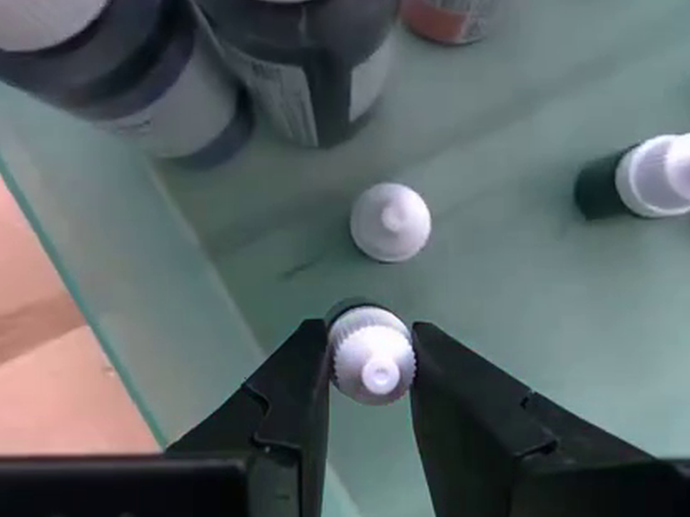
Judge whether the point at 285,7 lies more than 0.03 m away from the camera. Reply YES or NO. YES
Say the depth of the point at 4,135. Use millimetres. 156 mm
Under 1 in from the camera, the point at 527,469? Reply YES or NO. NO
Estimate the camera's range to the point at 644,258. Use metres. 0.154 m
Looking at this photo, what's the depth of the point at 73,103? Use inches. 3.4 in
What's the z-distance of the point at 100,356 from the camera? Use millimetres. 155 mm
